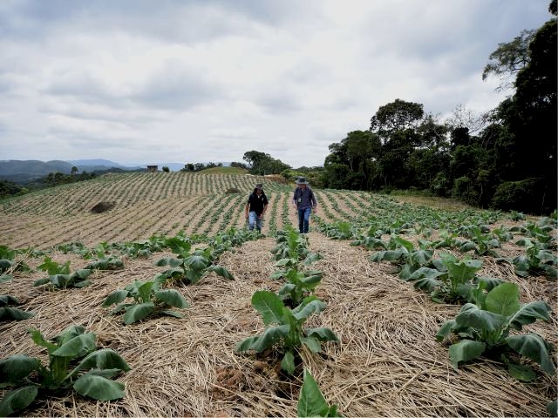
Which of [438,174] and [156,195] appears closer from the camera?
[438,174]

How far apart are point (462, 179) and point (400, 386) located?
31.2 m

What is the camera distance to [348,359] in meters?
1.86

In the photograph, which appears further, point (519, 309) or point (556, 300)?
point (556, 300)

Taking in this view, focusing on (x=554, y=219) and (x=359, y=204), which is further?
(x=359, y=204)

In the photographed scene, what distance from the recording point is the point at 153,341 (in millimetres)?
2070

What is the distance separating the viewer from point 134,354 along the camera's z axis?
1934 millimetres

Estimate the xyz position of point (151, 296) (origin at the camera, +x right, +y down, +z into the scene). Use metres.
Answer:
(-1.15, 0.79, 2.63)

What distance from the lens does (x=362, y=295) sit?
2.80 metres

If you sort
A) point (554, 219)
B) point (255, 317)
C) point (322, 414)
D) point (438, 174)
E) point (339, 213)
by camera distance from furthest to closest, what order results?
point (438, 174) > point (339, 213) > point (554, 219) > point (255, 317) > point (322, 414)

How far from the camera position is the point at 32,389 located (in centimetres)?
146

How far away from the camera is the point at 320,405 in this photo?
4.14 feet

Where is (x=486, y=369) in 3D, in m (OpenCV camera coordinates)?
(1.20, 0.93, 1.68)

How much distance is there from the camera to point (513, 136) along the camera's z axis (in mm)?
21016

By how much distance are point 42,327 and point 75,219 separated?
32.2 metres

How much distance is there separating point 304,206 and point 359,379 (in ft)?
25.0

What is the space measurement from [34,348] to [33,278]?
6.41 feet

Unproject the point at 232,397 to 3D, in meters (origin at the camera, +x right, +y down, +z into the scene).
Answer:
(-0.25, 1.01, 1.56)

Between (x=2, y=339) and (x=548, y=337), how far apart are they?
156 inches

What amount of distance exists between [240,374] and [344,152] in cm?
5845

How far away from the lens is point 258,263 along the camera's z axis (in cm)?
414

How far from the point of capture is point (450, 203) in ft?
93.8

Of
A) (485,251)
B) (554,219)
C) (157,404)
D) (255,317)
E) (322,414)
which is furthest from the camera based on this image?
(554,219)
